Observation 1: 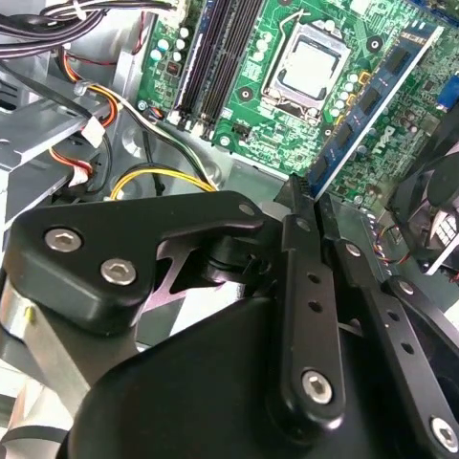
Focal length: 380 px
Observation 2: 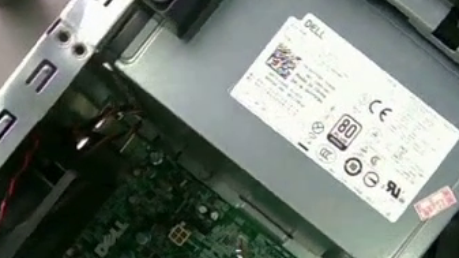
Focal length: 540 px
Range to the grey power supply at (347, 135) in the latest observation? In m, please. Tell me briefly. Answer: Maybe 0.199 meters.
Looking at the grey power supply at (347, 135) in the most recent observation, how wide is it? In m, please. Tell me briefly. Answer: I'd estimate 0.115 meters.
